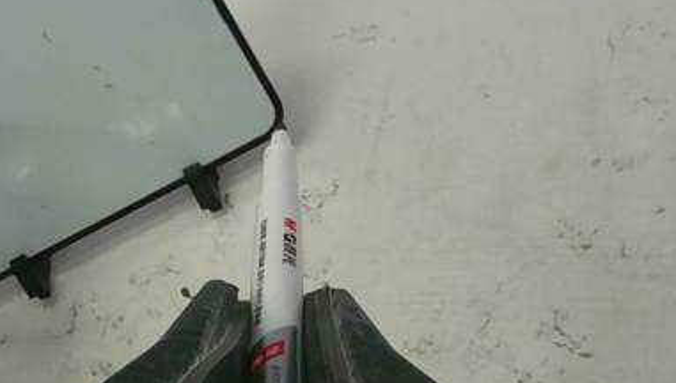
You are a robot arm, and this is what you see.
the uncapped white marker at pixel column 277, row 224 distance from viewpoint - 15.6 cm
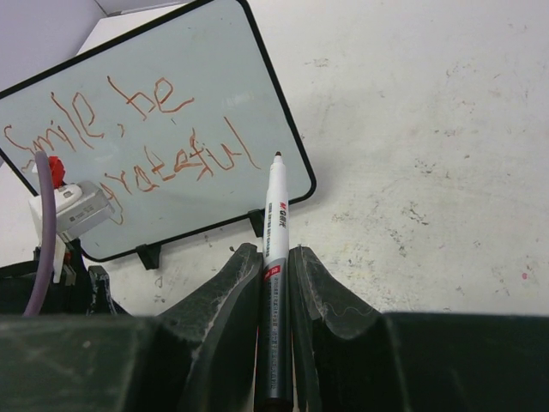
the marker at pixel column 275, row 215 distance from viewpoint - 15.2 cm
